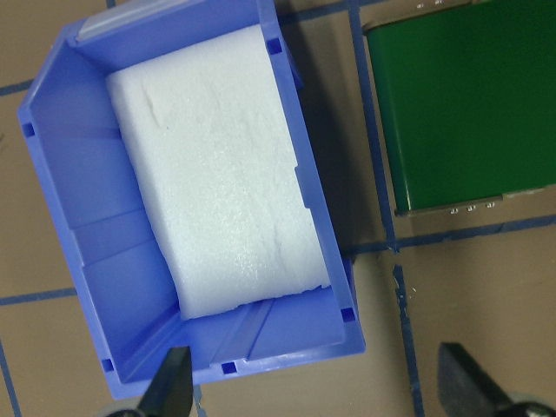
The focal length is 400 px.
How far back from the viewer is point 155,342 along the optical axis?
0.36 metres

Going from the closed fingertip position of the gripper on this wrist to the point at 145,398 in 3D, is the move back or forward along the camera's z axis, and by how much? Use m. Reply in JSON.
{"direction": "back", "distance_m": 0.048}

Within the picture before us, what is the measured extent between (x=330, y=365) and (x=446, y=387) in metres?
0.31

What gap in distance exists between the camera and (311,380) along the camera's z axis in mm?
433

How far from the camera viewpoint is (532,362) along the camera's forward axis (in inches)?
15.69

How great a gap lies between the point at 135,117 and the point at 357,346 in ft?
0.94

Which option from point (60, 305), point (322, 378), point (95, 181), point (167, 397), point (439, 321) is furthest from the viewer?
point (60, 305)

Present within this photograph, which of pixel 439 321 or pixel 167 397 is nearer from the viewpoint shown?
pixel 167 397

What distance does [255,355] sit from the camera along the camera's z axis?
0.30 meters

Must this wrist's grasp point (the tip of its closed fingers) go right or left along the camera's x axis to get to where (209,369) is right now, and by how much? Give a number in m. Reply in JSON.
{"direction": "left", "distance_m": 0.065}

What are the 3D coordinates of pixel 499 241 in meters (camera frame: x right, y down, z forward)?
(0.209, 0.030, 0.386)

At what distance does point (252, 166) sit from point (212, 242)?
84mm

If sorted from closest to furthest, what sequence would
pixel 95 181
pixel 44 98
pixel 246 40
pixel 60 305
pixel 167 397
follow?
pixel 167 397 → pixel 44 98 → pixel 95 181 → pixel 246 40 → pixel 60 305

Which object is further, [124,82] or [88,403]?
[88,403]

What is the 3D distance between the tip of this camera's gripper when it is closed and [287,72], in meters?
0.18

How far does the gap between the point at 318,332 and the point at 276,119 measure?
189 millimetres

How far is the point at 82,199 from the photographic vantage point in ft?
1.05

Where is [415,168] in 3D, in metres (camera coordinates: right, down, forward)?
(0.109, -0.034, 0.324)

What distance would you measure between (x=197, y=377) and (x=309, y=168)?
174 mm

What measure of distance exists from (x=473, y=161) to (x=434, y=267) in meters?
0.12

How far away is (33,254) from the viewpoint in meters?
0.46

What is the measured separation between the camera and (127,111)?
387 millimetres

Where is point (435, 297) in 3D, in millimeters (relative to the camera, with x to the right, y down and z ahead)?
(155, 87, 402)

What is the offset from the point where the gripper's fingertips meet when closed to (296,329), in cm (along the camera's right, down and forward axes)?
(0.0, 3.8, 16.0)

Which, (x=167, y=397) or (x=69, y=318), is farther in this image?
(x=69, y=318)

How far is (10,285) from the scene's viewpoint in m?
0.47

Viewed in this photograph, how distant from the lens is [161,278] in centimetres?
39.9
